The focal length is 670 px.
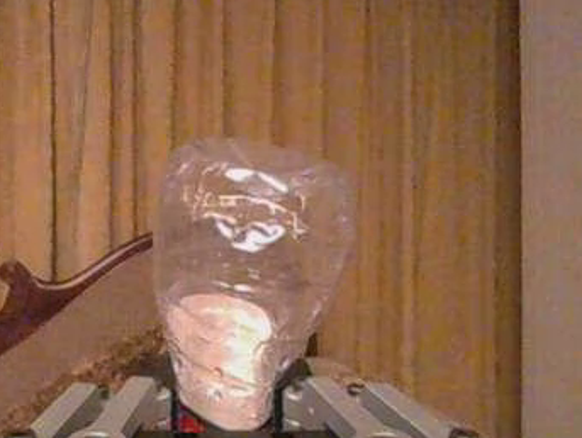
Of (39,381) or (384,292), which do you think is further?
(384,292)

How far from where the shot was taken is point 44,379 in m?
1.552

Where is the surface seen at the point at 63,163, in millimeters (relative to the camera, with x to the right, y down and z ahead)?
(-770, -188, 2165)

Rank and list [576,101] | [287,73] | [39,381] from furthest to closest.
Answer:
[287,73], [576,101], [39,381]

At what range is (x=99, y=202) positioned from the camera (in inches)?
85.75

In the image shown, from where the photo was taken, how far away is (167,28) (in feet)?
7.508

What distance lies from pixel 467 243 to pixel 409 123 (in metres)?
0.501

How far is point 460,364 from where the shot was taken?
2.584 meters

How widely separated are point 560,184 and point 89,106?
4.857 feet

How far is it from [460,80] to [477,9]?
0.942 ft

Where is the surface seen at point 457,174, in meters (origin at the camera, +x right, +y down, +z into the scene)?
(0.608, -0.168, 2.599)

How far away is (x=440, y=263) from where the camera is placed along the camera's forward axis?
8.424 ft

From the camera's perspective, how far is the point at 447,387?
8.431 ft

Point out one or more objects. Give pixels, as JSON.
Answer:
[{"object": "bottle", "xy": [250, 262]}]

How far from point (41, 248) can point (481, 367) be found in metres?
1.666

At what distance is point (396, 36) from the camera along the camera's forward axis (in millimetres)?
2547

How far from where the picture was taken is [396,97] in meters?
2.536

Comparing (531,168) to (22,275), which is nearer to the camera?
(22,275)
